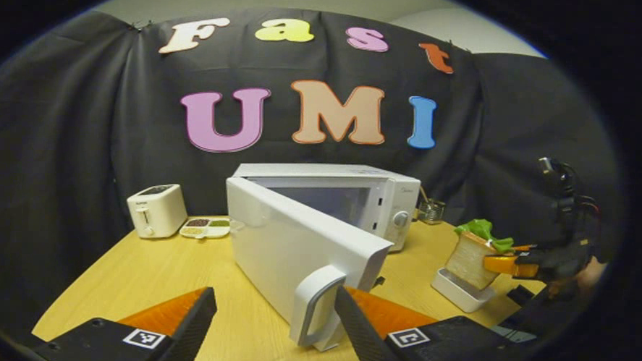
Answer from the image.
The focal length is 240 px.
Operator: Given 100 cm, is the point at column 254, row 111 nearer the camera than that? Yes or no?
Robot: Yes
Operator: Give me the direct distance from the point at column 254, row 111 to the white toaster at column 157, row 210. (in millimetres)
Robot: 471
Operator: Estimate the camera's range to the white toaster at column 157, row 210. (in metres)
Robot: 0.49
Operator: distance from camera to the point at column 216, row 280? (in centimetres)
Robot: 38
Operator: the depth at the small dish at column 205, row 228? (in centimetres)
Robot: 62
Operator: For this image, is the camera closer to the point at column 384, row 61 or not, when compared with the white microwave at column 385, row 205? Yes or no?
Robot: No
